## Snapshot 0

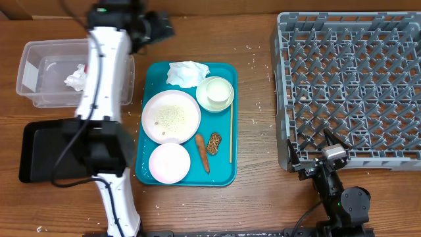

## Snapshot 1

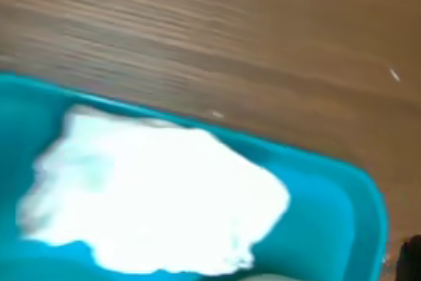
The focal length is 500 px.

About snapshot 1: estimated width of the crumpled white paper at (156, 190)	0.09 m.
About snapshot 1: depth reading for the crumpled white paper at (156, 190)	0.27 m.
